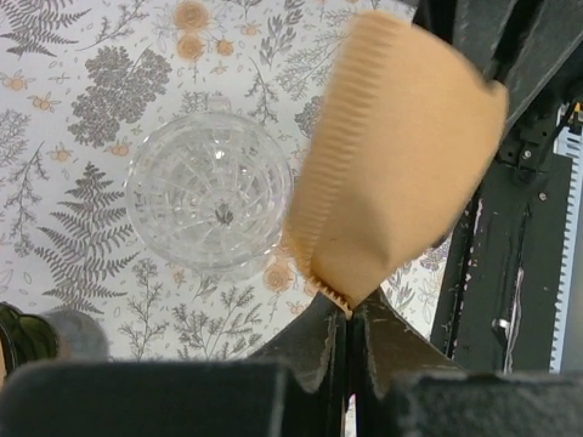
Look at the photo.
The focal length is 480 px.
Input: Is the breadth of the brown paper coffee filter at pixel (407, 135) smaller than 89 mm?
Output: Yes
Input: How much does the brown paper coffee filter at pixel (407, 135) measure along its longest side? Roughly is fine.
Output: Around 58 mm long.
